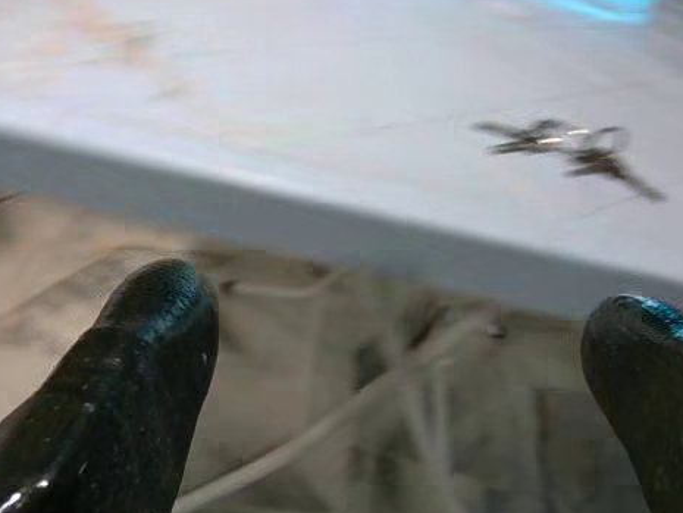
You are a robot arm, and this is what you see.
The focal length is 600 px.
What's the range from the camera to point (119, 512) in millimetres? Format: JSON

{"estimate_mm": 66}

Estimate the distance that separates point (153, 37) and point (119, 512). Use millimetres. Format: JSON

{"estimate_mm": 358}

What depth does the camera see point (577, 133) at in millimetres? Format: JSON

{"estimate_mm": 401}

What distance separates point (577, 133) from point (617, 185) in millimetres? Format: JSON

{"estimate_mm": 62}

